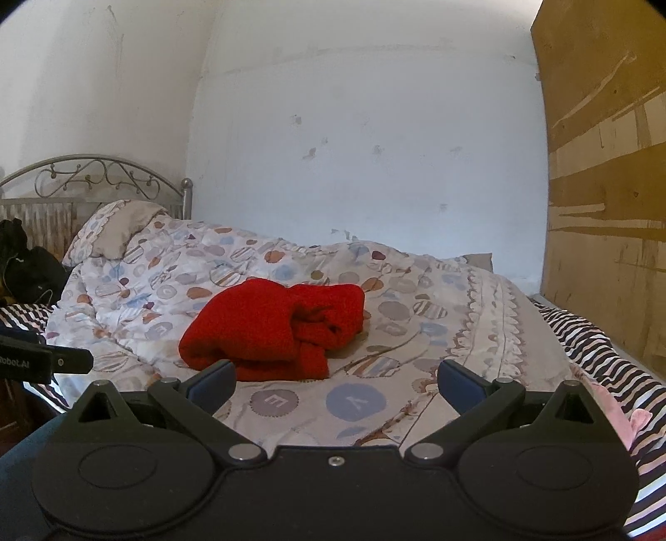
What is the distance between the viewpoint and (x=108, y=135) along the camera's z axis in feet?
4.002

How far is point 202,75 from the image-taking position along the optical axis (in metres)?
1.808

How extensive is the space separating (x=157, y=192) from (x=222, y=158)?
1.612ft

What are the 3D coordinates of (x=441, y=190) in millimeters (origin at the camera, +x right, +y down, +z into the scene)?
(549, -503, 1518)

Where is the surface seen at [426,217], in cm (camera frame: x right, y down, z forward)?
(47.3, -36.4, 156.4)

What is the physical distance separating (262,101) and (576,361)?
2064 mm

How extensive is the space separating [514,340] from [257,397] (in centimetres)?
44.0

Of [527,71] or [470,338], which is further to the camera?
[527,71]

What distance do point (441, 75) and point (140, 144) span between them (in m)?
1.815

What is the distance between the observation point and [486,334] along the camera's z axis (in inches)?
20.34

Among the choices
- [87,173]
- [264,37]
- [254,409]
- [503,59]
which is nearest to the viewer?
[254,409]

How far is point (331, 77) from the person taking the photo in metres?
1.570

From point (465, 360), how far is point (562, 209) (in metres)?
1.247

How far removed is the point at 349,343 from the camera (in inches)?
19.00

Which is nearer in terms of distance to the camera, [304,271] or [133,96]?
[304,271]

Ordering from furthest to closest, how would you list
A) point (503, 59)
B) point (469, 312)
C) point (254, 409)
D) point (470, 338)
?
point (503, 59)
point (469, 312)
point (470, 338)
point (254, 409)

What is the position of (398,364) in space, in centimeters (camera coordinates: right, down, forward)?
(8.6, 10.8, 41.8)

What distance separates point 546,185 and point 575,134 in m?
0.429

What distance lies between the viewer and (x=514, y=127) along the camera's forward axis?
1.328 meters

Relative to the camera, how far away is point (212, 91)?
1.803 meters

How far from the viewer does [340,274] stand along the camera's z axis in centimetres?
81.0

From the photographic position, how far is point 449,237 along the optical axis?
1548mm

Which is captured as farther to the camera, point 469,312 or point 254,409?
point 469,312
